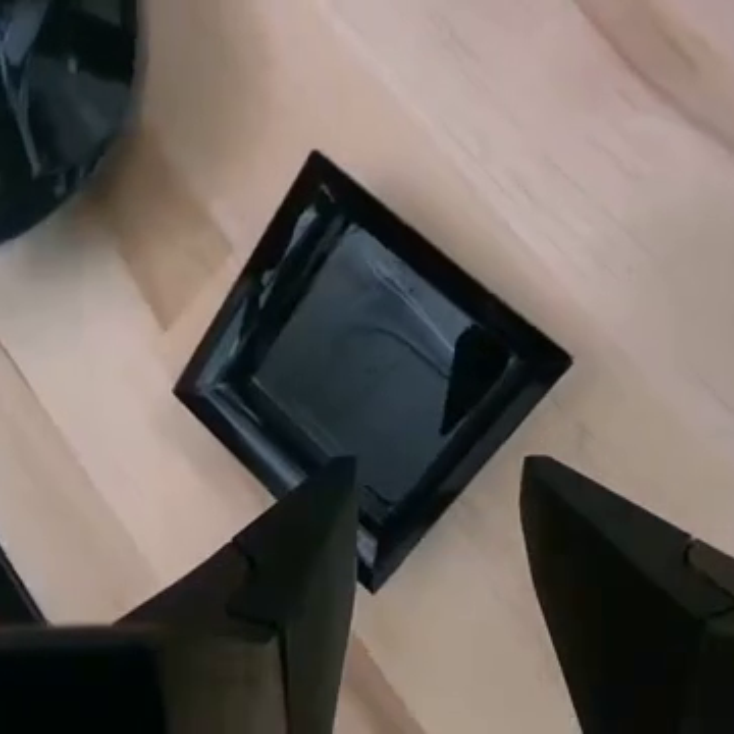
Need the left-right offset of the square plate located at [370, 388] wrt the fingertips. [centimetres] left by 1.4 centimetres
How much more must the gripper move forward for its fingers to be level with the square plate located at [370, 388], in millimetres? approx. 35 millimetres
